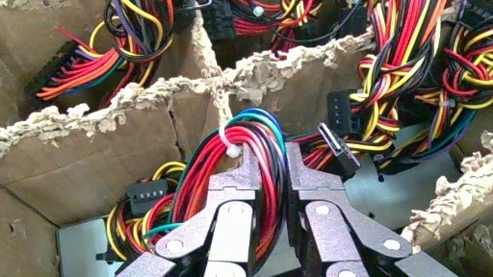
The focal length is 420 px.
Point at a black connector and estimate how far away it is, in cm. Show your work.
Pixel: (347, 160)
Endpoints: (331, 130), (352, 175)
Size in pixels = sqrt((352 - 331)^2 + (175 - 130)^2) = 50 px
Real size ≈ 2.1 cm
Distance = focal length * real size / size in pixels = 420 * 2.1 / 50 = 17.6 cm
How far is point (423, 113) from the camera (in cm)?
22.5
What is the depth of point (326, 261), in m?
0.090
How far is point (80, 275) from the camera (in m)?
0.243
